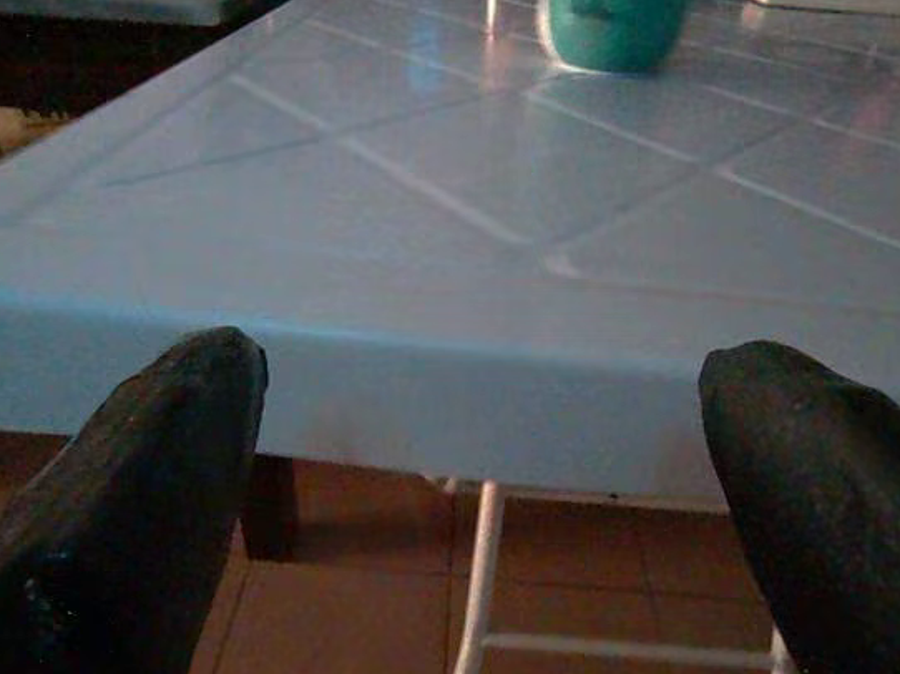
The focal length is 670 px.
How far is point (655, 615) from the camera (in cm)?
88.9
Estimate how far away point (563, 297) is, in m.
0.167
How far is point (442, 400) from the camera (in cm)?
15.4
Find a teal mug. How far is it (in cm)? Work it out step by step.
Location: (611, 14)
Edge pixels: (540, 16), (683, 16)
Size in pixels = 683 - 540 = 143 px
Real size ≈ 7.2 cm
Depth = focal length × real size / size in pixels = 670 × 7.2 / 143 = 33.7 cm
